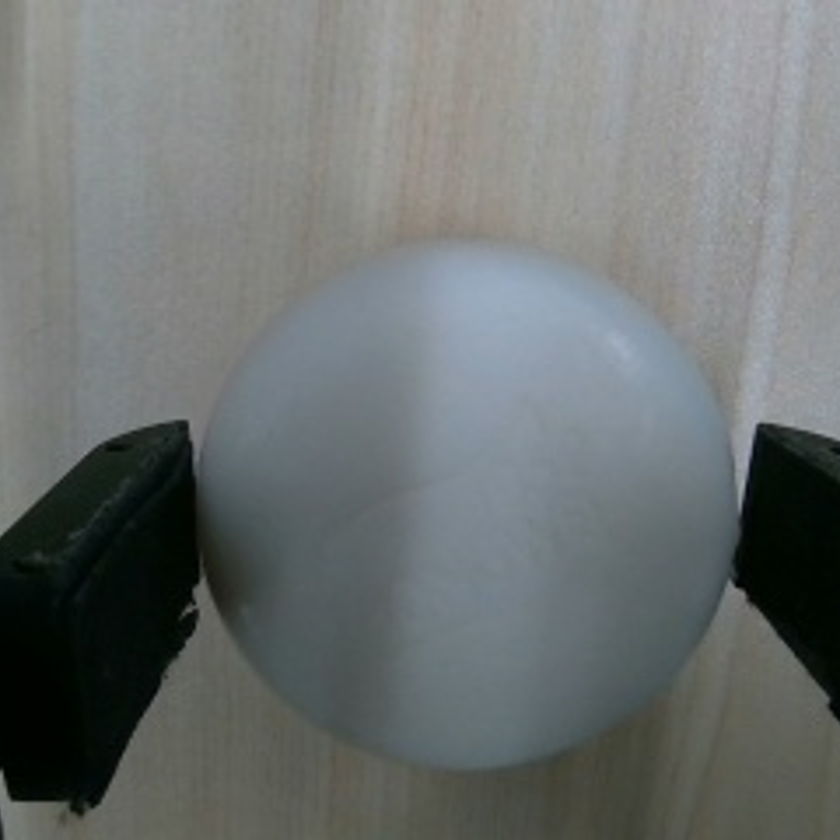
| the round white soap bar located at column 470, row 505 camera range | 0.073 metres |
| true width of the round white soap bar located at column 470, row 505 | 0.054 metres |
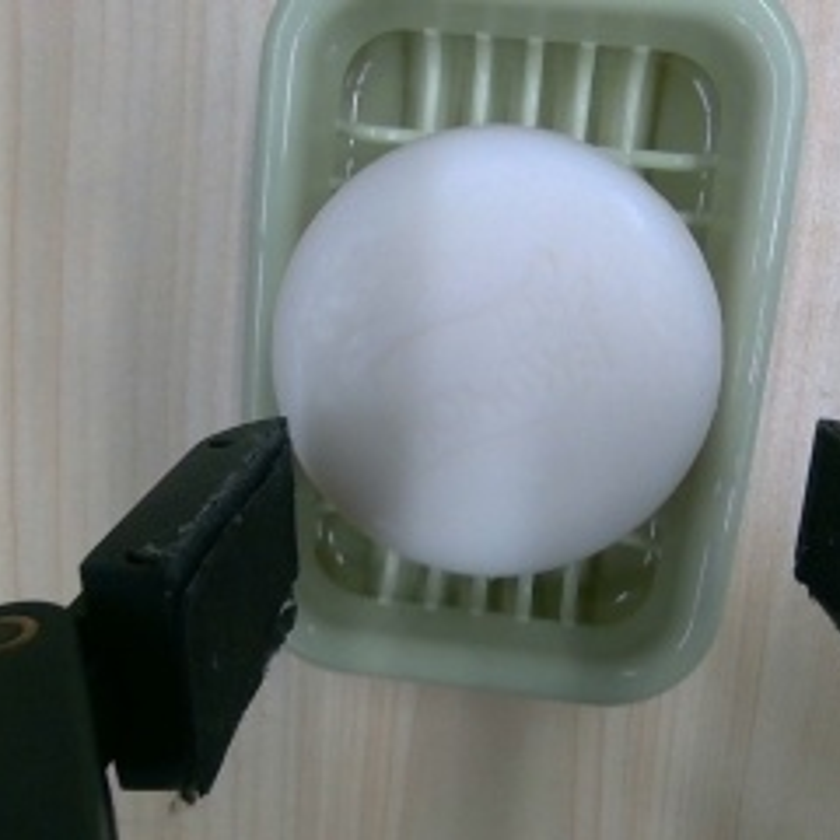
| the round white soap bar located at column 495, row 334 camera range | 0.103 metres |
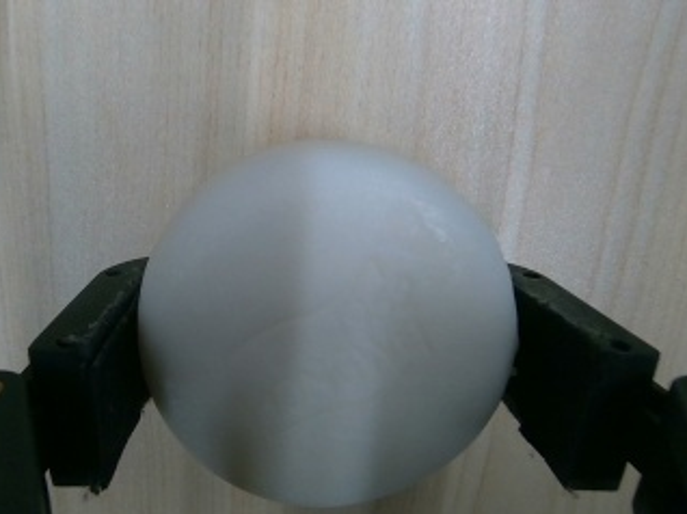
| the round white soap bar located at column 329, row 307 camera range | 0.069 metres |
